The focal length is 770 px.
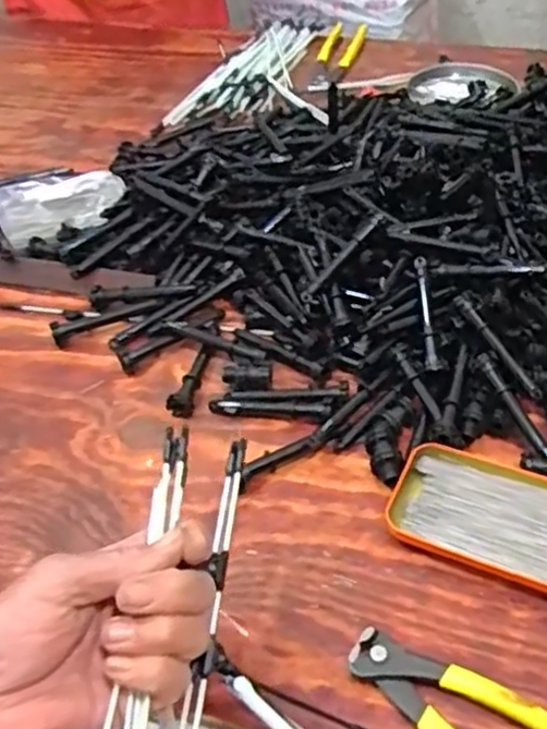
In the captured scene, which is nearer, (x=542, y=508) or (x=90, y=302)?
(x=542, y=508)

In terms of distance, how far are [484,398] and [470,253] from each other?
0.423ft

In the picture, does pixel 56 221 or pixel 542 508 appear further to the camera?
pixel 56 221

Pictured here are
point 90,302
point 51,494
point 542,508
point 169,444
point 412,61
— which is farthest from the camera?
point 412,61

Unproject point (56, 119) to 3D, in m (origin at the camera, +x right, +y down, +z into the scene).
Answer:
(-0.260, -0.296, 0.933)

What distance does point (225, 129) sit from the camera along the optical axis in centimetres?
85.1

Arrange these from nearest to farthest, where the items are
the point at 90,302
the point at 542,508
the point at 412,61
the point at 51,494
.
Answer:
the point at 542,508 → the point at 51,494 → the point at 90,302 → the point at 412,61

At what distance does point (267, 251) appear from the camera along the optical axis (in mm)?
661

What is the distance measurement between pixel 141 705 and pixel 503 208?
1.535 ft

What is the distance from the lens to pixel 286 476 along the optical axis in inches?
21.44

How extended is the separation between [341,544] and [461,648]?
0.321ft

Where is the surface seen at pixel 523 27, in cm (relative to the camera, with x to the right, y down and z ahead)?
(55.9, -75.3, 163.3)

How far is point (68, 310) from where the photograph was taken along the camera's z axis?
0.684 m

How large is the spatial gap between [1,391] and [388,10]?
1.105 meters

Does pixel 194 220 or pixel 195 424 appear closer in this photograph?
pixel 195 424

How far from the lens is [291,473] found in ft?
1.794

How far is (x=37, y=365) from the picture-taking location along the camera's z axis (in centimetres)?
64.2

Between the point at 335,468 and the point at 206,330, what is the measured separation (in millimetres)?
172

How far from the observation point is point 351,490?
53.4cm

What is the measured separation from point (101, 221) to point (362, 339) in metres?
0.276

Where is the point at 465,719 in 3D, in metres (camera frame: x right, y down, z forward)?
(0.106, 0.193, 0.422)

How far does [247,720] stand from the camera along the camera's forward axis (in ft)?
1.437

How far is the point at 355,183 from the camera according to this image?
0.684 metres
